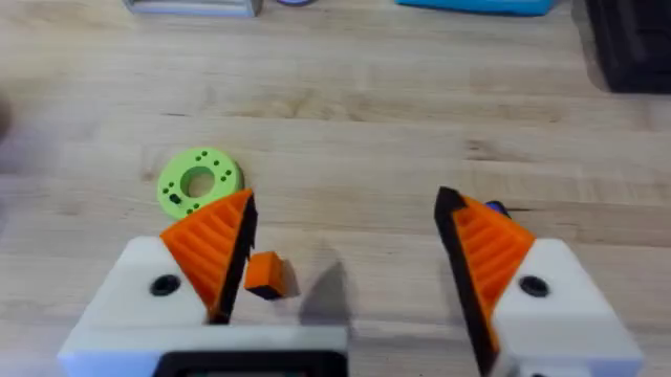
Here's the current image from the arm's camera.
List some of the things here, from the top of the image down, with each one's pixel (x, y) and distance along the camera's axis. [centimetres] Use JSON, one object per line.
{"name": "black plastic object", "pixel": [632, 38], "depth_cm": 42.5}
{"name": "green plastic ring", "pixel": [172, 184], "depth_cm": 42.0}
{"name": "orange cube", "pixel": [264, 279], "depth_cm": 33.0}

